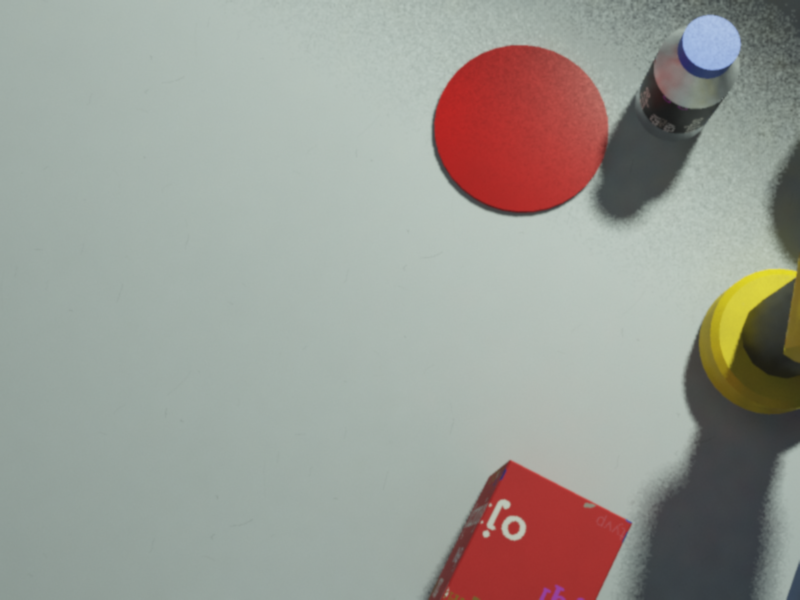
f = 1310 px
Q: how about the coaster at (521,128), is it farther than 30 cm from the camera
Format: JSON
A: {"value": true}
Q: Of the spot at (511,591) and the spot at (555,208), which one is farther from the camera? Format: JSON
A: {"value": "spot at (555,208)"}
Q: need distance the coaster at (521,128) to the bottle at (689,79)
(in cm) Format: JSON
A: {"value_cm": 11.2}
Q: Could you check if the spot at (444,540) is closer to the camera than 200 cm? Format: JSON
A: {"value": true}
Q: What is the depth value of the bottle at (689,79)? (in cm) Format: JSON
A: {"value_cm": 69.4}
